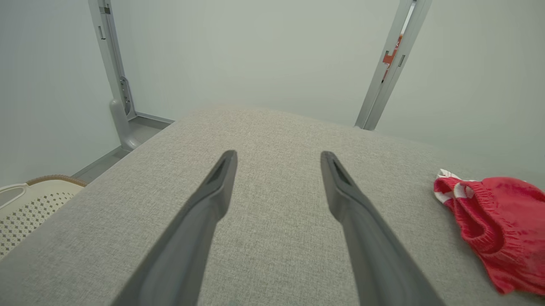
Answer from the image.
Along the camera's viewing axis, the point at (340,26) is 62.0 cm out.
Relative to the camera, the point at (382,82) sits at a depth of 67.3 cm.
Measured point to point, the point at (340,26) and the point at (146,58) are 73.5 cm apart.
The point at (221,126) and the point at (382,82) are 56.3 cm apart.
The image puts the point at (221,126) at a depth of 38.9 cm.
